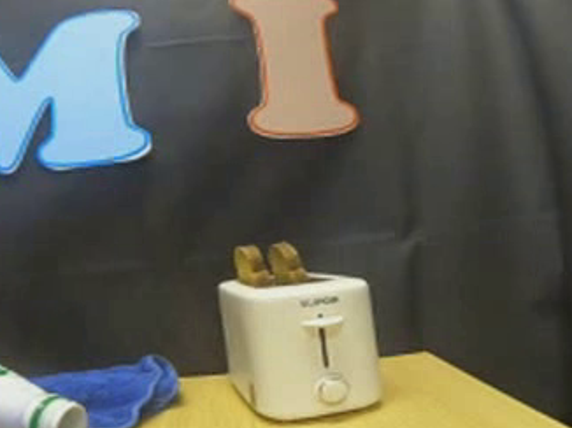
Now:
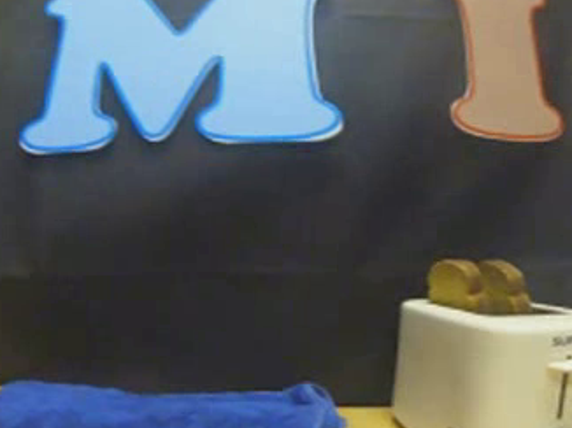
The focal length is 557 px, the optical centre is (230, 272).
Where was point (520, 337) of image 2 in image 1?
[276, 302]
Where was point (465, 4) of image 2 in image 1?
[259, 22]
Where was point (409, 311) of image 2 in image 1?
[222, 291]
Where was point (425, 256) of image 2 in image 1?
[232, 245]
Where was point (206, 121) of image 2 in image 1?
[45, 153]
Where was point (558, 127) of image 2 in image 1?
[352, 120]
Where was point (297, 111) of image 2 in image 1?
[115, 137]
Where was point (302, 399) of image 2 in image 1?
[146, 368]
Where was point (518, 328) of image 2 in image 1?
[280, 295]
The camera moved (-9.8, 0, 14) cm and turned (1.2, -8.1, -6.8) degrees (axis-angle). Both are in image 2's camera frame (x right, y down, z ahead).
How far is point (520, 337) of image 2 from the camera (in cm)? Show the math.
Same point in image 1: (276, 302)
Lens distortion: too large to triangulate
Estimated depth ≈ 35.7 cm
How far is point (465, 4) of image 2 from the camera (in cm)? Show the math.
Same point in image 1: (259, 22)
Lens distortion: too large to triangulate
Estimated depth ≈ 59.5 cm
